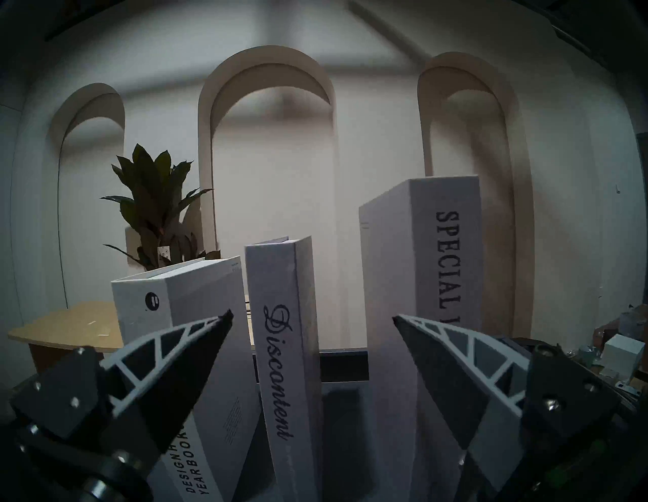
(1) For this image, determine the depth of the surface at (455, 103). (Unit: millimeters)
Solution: About 1560 millimeters from the camera.
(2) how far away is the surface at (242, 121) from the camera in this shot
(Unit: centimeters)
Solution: Estimated at 150.8 centimeters.
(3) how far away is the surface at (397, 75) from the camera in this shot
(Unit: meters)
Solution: Looks like 1.346 meters.
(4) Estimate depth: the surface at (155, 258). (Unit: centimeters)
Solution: 117.1 centimeters, roughly.
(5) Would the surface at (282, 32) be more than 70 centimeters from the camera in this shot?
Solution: Yep.
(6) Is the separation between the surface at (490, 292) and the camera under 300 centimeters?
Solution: Yep.
